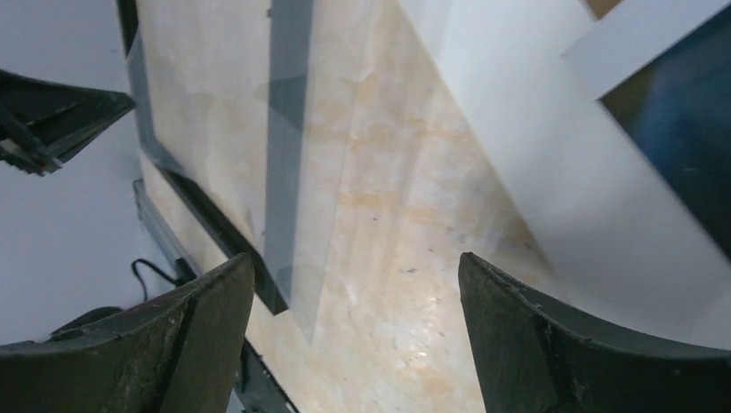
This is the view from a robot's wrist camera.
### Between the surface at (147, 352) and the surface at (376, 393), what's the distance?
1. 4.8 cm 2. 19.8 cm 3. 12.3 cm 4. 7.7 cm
2

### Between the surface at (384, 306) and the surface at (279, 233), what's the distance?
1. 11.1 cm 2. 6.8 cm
1

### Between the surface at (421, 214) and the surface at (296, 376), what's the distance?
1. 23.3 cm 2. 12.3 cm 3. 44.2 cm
1

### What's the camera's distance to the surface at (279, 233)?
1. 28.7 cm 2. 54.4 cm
1

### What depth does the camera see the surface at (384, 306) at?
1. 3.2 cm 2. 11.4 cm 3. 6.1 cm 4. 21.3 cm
4

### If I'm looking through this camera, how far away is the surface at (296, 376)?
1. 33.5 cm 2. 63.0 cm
1

